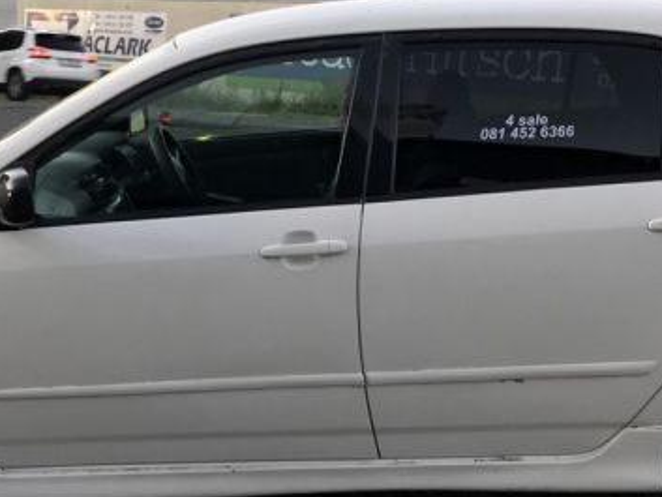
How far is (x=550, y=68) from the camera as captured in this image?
3.51 m

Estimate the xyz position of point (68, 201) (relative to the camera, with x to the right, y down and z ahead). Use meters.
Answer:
(-0.76, -0.14, 3.44)

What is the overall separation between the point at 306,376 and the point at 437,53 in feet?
3.34

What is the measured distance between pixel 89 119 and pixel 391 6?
0.97 metres

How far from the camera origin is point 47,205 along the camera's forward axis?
3422 millimetres

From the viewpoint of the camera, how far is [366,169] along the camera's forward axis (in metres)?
3.43

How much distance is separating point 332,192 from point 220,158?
373 millimetres

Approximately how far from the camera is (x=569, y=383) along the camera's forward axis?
3429 millimetres

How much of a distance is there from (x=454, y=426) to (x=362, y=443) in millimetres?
272

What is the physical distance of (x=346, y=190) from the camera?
3.42 meters

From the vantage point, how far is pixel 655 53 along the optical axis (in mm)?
3526

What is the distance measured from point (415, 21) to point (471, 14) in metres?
0.17

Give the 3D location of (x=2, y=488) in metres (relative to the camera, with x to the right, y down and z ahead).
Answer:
(-0.98, 0.71, 3.48)

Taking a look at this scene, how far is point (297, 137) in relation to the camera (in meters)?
3.53

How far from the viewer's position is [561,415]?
345cm

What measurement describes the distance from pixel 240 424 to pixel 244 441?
0.06m

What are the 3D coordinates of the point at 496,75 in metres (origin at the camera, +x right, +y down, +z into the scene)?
(0.48, -0.50, 3.51)

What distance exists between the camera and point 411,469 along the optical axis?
3494mm
